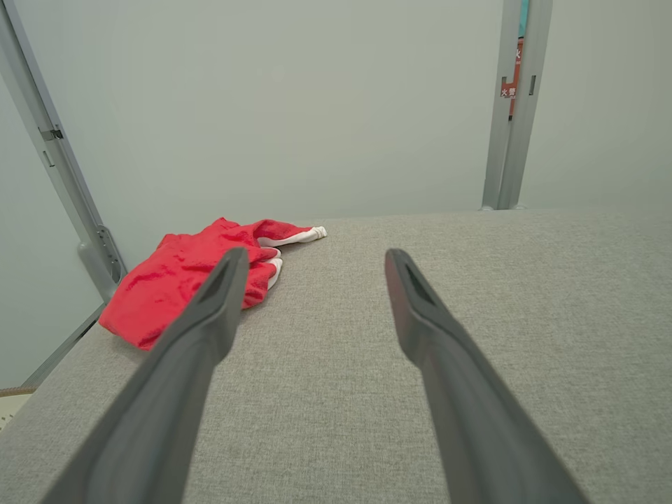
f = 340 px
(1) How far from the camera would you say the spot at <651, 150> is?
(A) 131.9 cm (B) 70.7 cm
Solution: B
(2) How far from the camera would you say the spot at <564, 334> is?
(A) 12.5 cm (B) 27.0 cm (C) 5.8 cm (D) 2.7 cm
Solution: B
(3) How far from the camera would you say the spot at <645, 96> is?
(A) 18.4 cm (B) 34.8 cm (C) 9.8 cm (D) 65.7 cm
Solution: D
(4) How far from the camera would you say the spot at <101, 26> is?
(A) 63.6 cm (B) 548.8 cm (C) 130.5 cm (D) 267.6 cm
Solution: A
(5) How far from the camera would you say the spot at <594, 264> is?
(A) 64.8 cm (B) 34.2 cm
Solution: B
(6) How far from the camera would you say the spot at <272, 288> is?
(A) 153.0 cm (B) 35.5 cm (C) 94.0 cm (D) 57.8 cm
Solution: B
